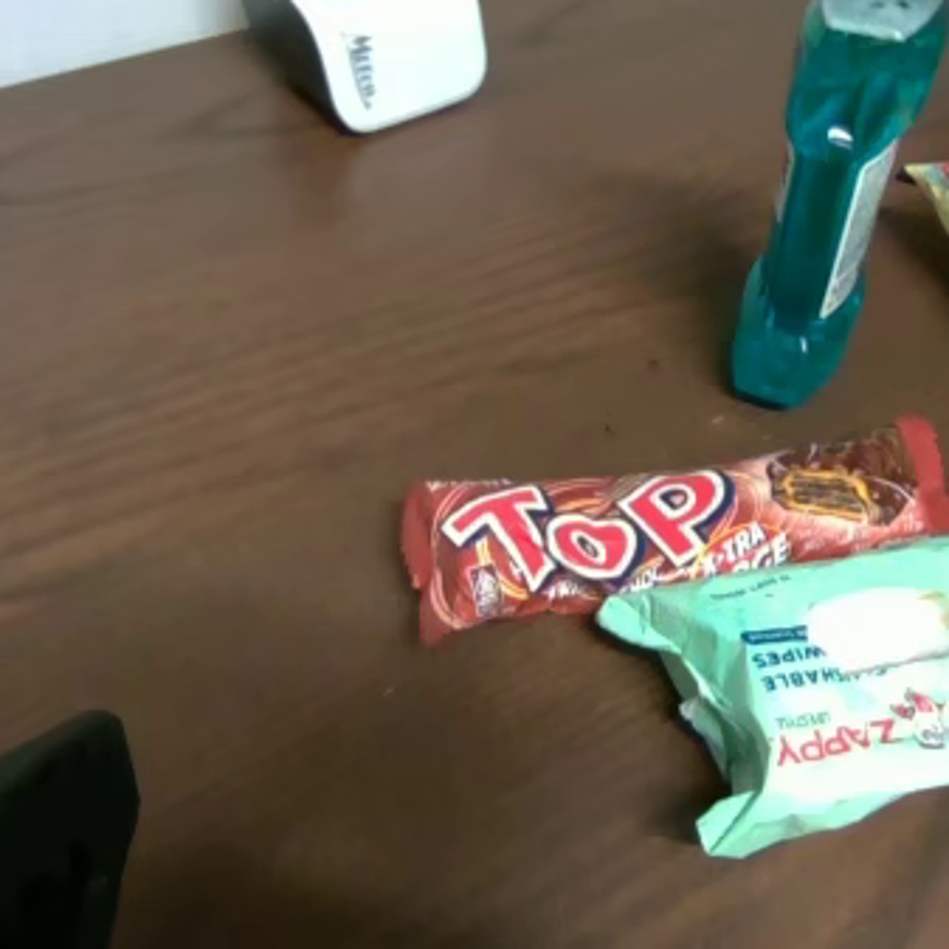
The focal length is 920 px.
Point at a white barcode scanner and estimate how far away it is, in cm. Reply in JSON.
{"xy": [364, 4], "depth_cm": 41.7}
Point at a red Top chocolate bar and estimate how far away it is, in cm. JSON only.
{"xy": [519, 550], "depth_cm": 25.8}
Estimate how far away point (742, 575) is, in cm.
24.5
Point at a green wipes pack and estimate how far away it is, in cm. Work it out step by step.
Location: (871, 665)
Edge pixels: (875, 554), (915, 790)
Span in pixels = √((915 - 875)² + (790 - 554)²) = 239 px
Real span ≈ 6.1 cm
Depth = focal length · real span / span in pixels = 920 · 6.1 / 239 = 23.5 cm
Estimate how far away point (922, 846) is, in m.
0.225
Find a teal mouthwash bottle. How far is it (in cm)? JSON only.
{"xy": [877, 18], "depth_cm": 23.5}
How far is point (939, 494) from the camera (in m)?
0.284
